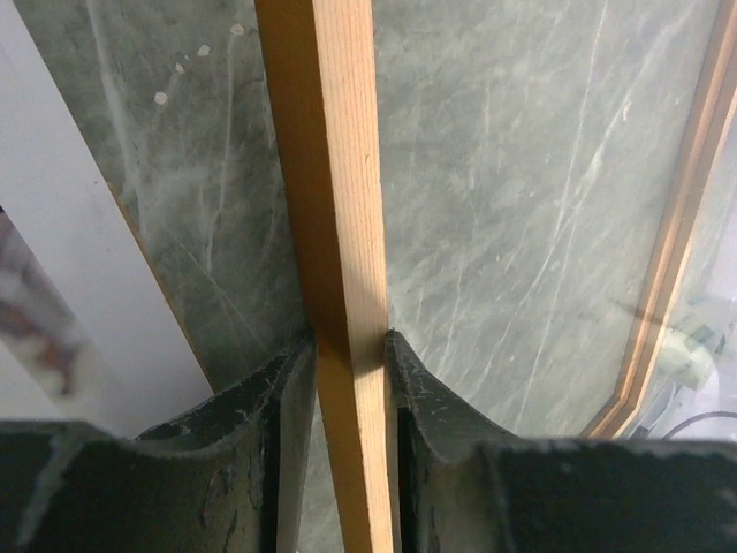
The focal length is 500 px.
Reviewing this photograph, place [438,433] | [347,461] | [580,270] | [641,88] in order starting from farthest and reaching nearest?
[580,270]
[641,88]
[347,461]
[438,433]

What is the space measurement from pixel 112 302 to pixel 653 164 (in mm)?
323

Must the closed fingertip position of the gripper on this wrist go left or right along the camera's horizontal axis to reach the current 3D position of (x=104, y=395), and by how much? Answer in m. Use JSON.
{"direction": "left", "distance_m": 0.054}

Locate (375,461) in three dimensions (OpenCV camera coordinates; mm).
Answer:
(3, 62, 166)

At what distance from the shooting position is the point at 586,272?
298 mm

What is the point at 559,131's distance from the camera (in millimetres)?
215

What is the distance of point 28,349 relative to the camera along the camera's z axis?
98 mm

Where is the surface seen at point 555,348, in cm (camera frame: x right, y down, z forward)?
(11.7, 4.5, 30.9)

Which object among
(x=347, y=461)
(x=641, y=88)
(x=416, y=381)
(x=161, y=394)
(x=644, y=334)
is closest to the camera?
(x=416, y=381)

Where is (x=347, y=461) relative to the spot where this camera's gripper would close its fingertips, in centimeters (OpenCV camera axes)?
(-0.1, 4.4, 1.9)

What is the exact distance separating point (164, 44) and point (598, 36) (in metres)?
0.186

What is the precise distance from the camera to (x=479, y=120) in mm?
172

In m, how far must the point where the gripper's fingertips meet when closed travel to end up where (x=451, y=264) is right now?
0.063

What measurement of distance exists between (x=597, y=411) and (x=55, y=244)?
0.458 meters

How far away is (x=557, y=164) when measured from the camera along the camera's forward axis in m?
0.224

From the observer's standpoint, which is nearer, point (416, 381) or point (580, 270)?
point (416, 381)

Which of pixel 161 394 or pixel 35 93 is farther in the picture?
pixel 161 394

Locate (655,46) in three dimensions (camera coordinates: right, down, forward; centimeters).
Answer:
(14.7, -11.7, 25.2)

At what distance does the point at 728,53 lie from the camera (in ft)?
1.074

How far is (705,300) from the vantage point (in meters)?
0.557

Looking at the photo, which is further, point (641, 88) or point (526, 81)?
point (641, 88)

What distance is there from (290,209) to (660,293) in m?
0.429

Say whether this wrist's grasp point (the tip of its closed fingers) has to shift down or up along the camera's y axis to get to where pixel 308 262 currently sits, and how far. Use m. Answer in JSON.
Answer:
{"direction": "up", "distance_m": 0.022}

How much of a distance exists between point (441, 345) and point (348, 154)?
0.118 m

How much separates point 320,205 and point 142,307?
0.047 meters

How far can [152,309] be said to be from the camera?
0.113m

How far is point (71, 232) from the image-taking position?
9.5 cm
